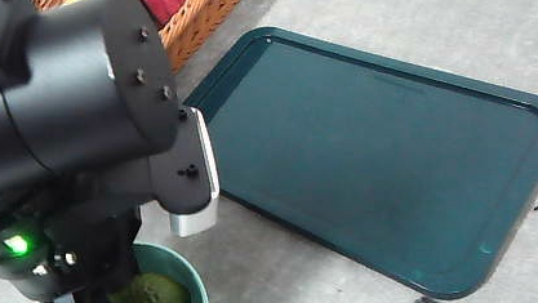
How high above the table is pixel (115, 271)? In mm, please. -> It's 110 mm up.
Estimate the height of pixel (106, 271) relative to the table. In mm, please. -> It's 114 mm up.
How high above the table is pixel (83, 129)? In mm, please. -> Its height is 216 mm.
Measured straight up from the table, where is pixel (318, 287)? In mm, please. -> Its height is 0 mm.
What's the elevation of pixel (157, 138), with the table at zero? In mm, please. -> It's 197 mm up.
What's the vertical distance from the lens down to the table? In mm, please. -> The camera is at 347 mm.
